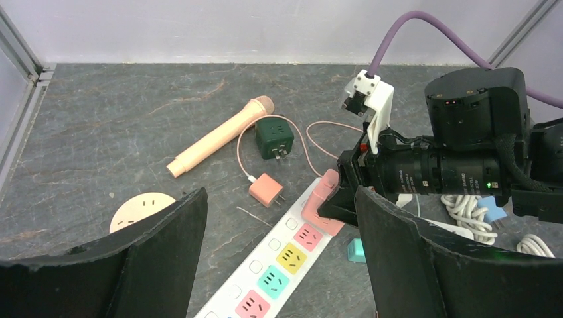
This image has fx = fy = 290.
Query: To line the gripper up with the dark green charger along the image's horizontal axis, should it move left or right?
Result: left
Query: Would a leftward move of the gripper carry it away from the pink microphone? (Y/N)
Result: N
